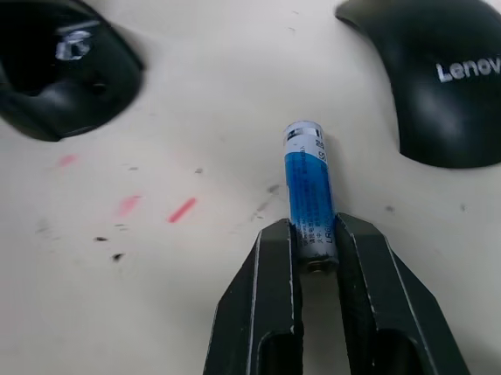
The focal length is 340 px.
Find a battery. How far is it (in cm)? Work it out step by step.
Position in the image: (309, 186)
Edge pixels: (288, 195), (331, 190)
Apparent size = sqrt((331 - 288)^2 + (195 - 190)^2) = 43 px
Real size: about 1.3 cm
Depth = focal length * real size / apparent size = 340 * 1.3 / 43 = 10.3 cm
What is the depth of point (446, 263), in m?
0.10
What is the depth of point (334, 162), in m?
0.12
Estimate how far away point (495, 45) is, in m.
0.12
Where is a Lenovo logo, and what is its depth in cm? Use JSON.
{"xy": [473, 68], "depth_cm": 11.5}
